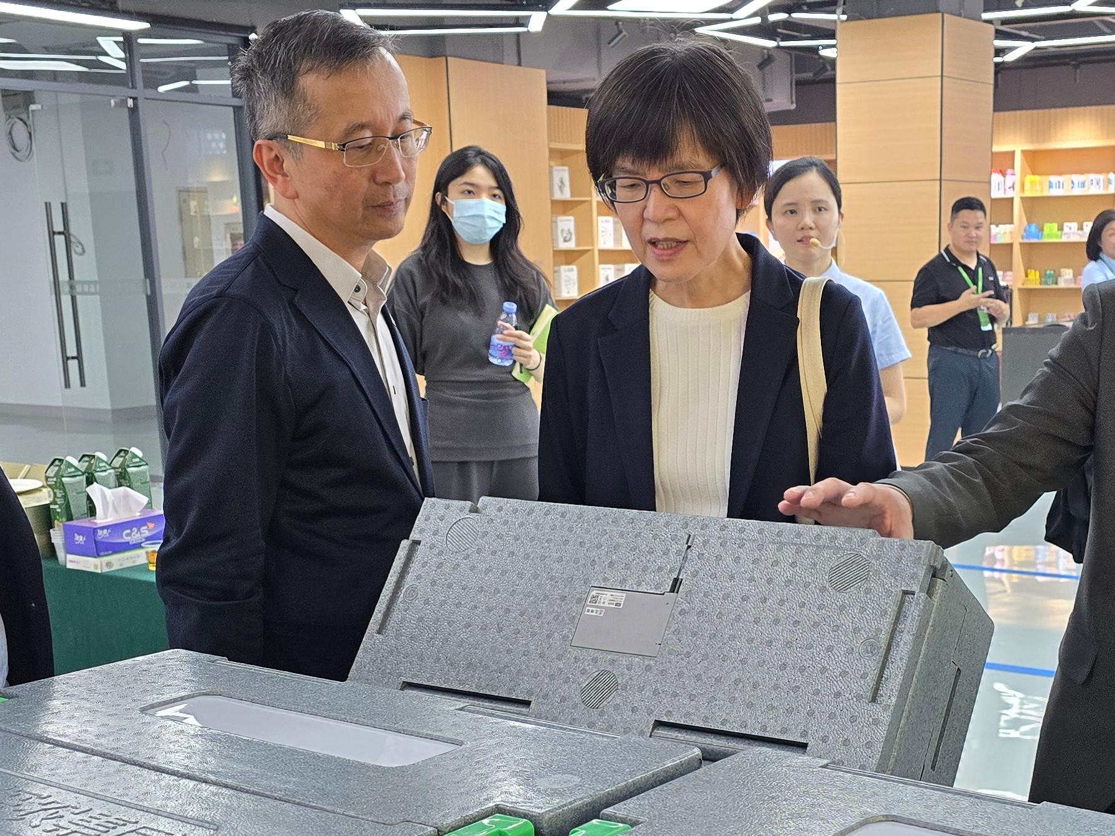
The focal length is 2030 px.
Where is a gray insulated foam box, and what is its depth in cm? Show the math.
Pixel: (689, 629)
Edges: (385, 594), (982, 669)
Apparent size = sqrt((982 - 385)^2 + (669 - 594)^2) = 602 px
Real size: about 49.4 cm
Depth = focal length * real size / apparent size = 2030 * 49.4 / 602 = 166.6 cm
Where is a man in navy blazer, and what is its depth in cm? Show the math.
Pixel: (298, 373)
Edges: (263, 666), (338, 15)
Apparent size = sqrt((338 - 263)^2 + (666 - 15)^2) = 655 px
Real size: about 75.7 cm
Depth = focal length * real size / apparent size = 2030 * 75.7 / 655 = 234.6 cm
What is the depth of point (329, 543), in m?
2.34
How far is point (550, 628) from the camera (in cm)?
171.8
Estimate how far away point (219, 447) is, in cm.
223.1
